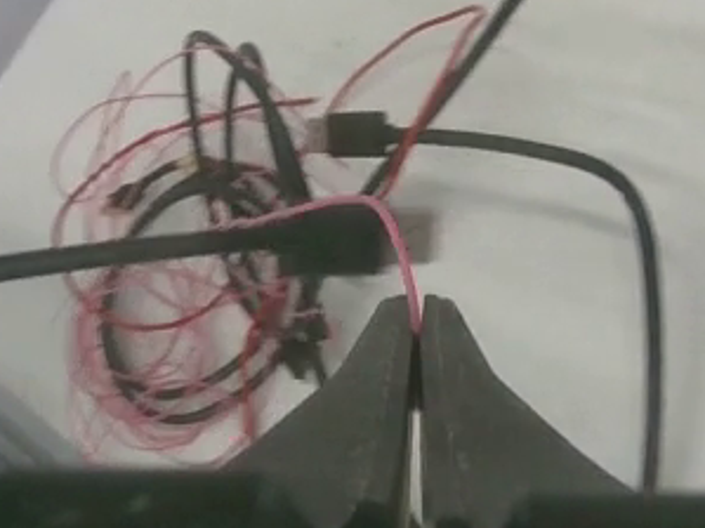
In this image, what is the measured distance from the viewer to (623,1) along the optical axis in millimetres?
452

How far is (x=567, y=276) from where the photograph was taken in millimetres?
410

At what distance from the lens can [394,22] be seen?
527 mm

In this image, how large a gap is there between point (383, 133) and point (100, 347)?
0.675 feet

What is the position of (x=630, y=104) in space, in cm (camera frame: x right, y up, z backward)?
(13.3, 7.6, -42.7)

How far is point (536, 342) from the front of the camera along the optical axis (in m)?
0.405

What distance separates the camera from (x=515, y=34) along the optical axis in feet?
1.572

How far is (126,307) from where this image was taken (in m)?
0.544

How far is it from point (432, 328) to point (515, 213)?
316 millimetres

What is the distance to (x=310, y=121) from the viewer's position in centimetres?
52.9

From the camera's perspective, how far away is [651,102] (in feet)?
1.383

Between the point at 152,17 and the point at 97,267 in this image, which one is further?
the point at 152,17

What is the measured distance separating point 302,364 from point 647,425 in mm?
172

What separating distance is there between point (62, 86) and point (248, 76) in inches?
7.85

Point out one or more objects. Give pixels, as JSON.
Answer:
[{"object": "pinkish-red wire", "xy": [402, 258]}]

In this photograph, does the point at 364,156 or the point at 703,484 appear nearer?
the point at 703,484

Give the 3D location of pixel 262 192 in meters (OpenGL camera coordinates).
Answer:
(-0.049, 0.040, -0.512)

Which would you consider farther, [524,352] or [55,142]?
[55,142]
